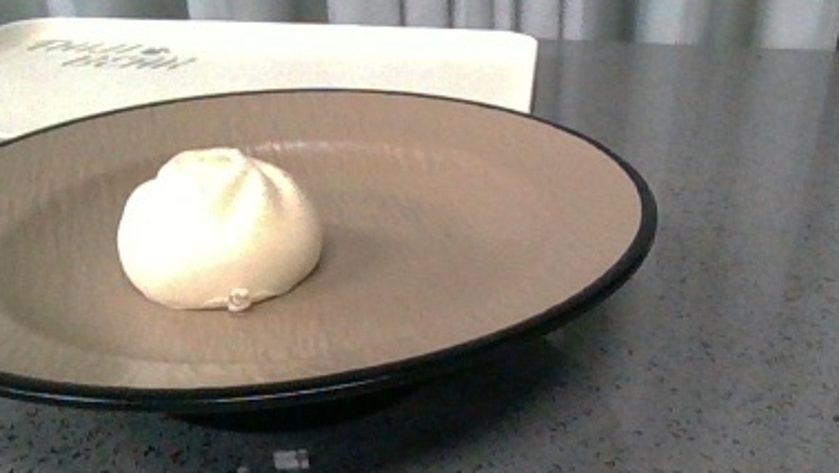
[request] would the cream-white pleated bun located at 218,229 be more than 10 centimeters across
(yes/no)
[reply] No.
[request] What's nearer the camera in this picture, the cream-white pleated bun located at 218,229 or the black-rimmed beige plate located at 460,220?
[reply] cream-white pleated bun
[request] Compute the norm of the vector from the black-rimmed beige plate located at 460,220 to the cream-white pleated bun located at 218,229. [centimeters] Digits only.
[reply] 9.2
